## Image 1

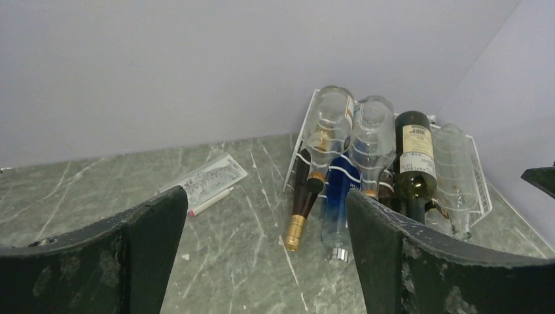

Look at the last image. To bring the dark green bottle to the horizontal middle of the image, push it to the left.
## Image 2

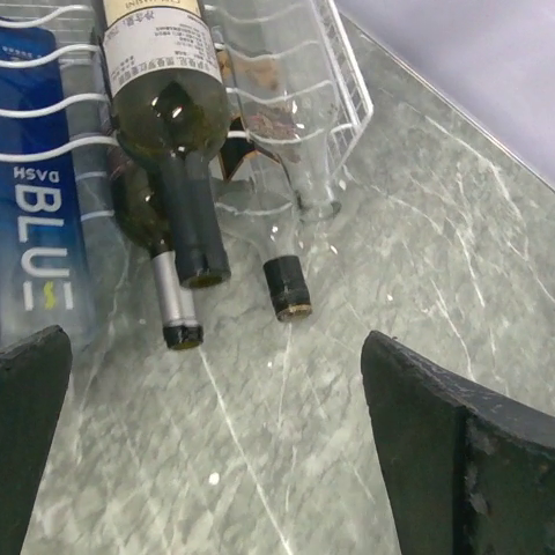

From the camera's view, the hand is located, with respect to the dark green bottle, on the right.
